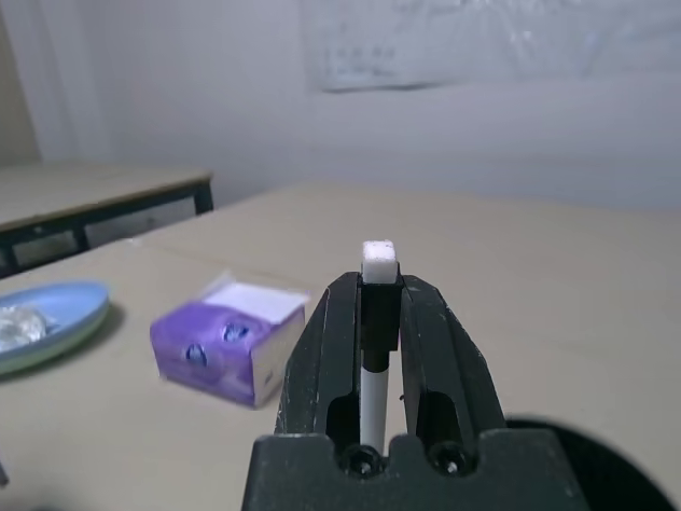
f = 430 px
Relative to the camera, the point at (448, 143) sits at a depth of 1.395 m.
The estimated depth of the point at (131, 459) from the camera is 0.323 m.
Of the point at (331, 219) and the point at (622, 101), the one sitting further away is the point at (622, 101).
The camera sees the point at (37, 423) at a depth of 0.366 m.
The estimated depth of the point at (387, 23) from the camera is 1.359 m.
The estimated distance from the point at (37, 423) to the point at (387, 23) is 1.400 m.
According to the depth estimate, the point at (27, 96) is 2.105 m from the camera.
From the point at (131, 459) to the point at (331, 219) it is 0.661 m.
